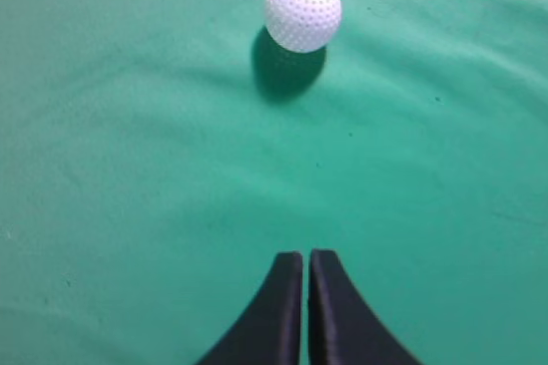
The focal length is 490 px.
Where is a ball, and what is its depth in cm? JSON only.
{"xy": [303, 11], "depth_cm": 23.8}
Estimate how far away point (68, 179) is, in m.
0.252
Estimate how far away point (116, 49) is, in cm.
26.5
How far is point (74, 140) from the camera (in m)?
0.255
